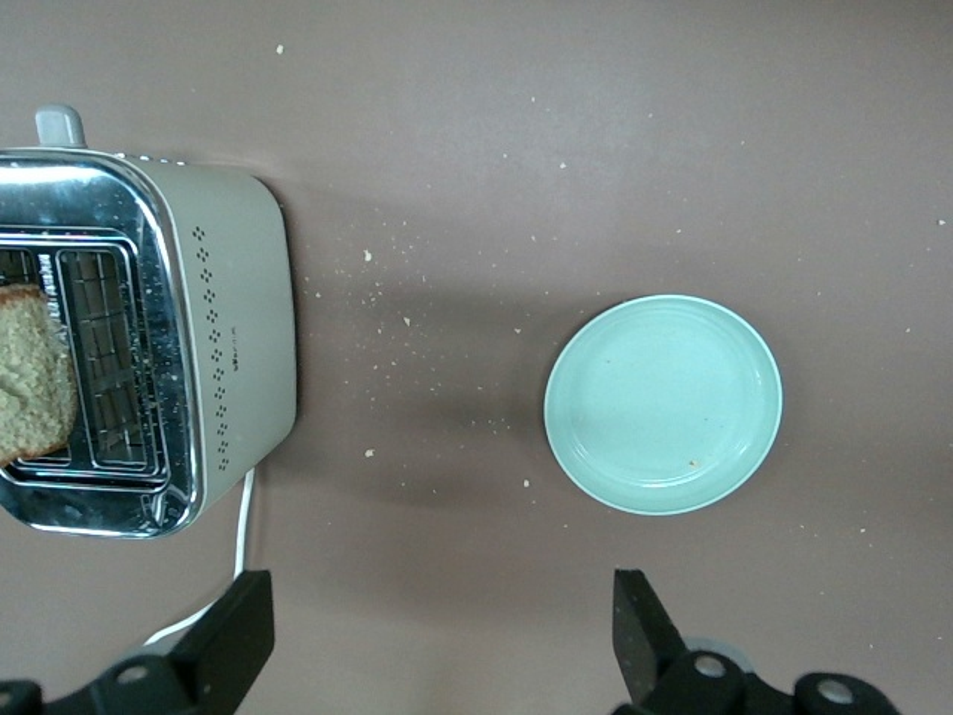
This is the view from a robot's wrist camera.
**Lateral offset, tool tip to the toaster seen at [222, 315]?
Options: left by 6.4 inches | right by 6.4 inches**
left by 6.4 inches

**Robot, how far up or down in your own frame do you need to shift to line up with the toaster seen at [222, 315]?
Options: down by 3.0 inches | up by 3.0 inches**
up by 3.0 inches

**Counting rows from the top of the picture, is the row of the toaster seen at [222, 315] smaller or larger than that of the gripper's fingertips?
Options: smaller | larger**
smaller

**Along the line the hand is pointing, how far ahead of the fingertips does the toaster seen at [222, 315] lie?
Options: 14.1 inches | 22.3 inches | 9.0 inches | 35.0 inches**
9.0 inches

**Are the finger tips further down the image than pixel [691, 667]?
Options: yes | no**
no

